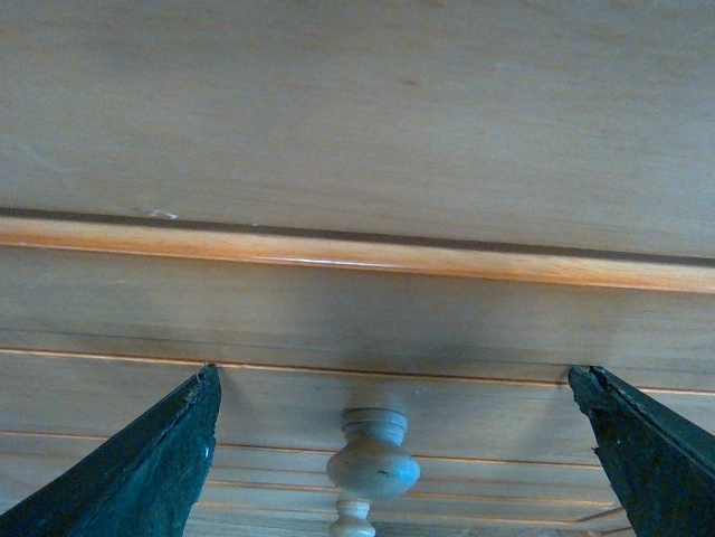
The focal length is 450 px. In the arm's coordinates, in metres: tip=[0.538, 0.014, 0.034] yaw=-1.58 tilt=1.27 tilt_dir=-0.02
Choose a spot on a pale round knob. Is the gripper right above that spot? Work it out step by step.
Pale round knob: pixel (374, 464)
Going straight down, the gripper lands at: (393, 373)
Error right in the picture ≈ -0.003 m
Error up in the picture ≈ -0.012 m
Picture right, in the arm's axes = (cos(yaw), sin(yaw)) = (cos(-1.58), sin(-1.58)) = (-0.009, -1.000)
Picture up, in the arm's axes = (-sin(yaw), cos(yaw)) = (1.000, -0.009)
Move = error right * picture right + error up * picture up = -0.003 * (-0.009, -1.000) + (-0.012) * (1.000, -0.009) = (-0.012, 0.003) m
New position = tip + move = (0.538, 0.014) + (-0.012, 0.003) = (0.526, 0.017) m
Distance to move = sqrt((-0.012)^2 + 0.003^2) = 0.012 m
Lined up (within 0.02 m)? 0.012 < 0.02, so yes
